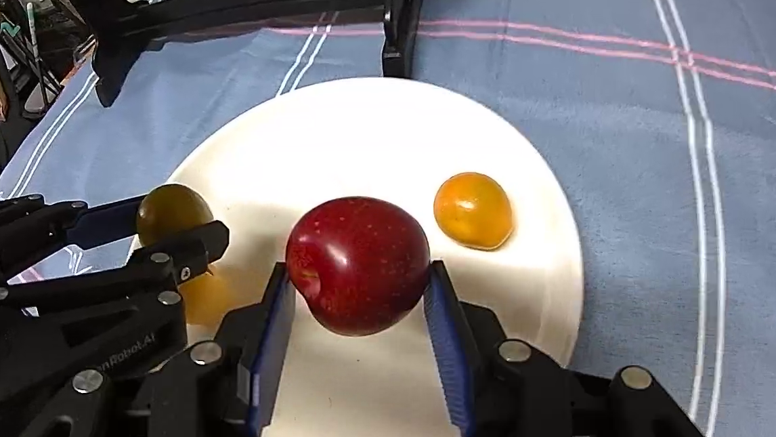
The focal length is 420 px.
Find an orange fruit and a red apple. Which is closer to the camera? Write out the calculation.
Orange fruit: at (473, 211), depth ~ 19.5 cm
Red apple: at (358, 268), depth ~ 9.9 cm
Compare the depths: 9.9 < 19.5
Answer: red apple
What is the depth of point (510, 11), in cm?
30.6
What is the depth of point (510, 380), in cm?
6.7
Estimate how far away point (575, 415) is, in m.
0.060
